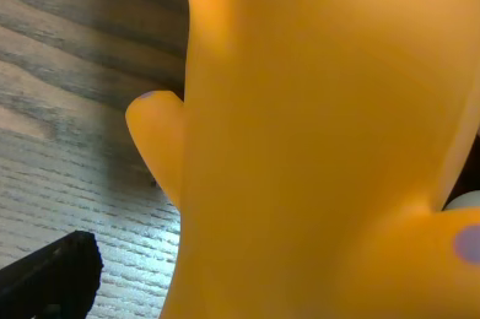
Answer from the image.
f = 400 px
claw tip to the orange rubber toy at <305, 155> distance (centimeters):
3.5
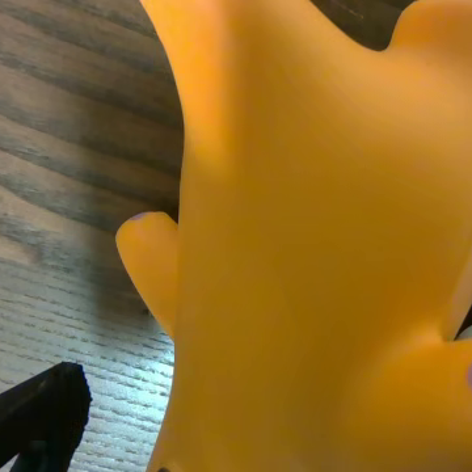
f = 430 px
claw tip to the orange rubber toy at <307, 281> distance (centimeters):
3.6
